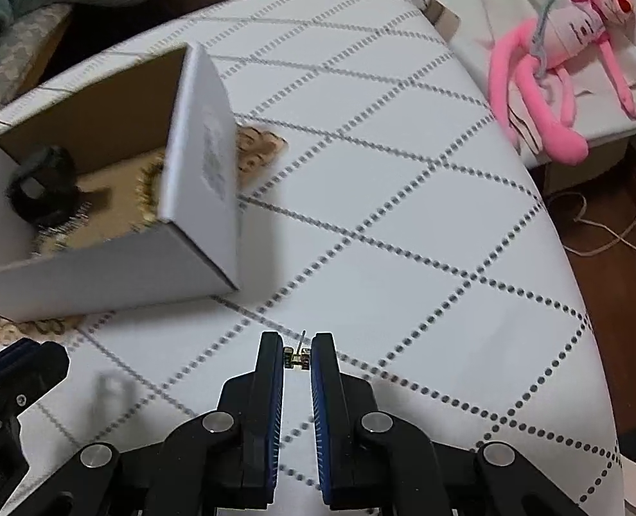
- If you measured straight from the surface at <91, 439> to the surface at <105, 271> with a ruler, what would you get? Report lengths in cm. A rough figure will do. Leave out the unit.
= 10
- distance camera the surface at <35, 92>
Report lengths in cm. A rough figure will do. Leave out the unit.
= 35
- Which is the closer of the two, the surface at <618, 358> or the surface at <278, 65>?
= surface at <278, 65>
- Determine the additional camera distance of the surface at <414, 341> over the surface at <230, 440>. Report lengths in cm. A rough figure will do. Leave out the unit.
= 10
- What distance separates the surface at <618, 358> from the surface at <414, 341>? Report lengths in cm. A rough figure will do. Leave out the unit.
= 60
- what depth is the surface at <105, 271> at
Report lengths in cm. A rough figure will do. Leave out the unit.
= 16
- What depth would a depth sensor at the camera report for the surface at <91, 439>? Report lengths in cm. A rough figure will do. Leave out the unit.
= 18
